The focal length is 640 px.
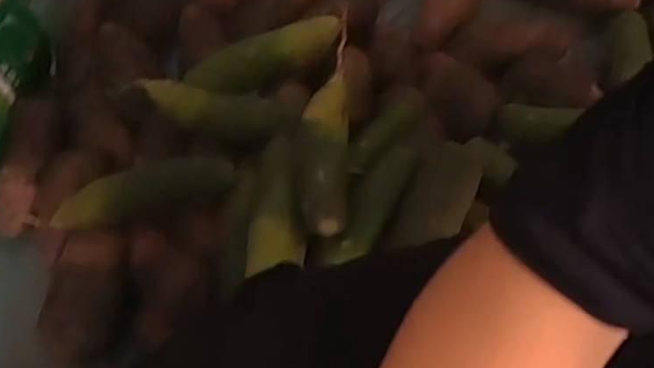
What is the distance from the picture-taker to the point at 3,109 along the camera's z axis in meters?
0.793

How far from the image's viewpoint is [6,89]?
2.593 feet

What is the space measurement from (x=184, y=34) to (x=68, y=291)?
1.207ft

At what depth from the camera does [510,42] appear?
2.708 feet

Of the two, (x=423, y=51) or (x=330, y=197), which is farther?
(x=423, y=51)

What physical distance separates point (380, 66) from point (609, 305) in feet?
2.041

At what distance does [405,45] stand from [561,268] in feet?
2.178

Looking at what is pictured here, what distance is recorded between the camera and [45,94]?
2.628ft

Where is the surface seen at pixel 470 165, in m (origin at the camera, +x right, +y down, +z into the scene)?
(0.142, -0.018, 0.641)

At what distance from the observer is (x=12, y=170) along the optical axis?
77.4cm

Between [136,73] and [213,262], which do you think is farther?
[136,73]

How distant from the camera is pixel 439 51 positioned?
82.8cm

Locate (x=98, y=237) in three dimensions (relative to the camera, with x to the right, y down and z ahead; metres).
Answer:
(-0.243, 0.056, 0.681)

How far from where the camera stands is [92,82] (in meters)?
0.781

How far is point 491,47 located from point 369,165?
0.881ft

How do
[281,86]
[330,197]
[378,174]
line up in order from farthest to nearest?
1. [281,86]
2. [378,174]
3. [330,197]

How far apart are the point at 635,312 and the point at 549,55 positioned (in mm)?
650

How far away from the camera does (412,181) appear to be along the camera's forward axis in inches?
25.61

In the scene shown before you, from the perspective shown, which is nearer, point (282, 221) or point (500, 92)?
point (282, 221)

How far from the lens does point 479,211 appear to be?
2.403 feet

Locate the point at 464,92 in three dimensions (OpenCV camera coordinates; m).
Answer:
(0.172, -0.114, 0.811)

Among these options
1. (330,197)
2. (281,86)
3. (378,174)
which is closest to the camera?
(330,197)

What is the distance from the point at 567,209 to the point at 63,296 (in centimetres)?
56.9
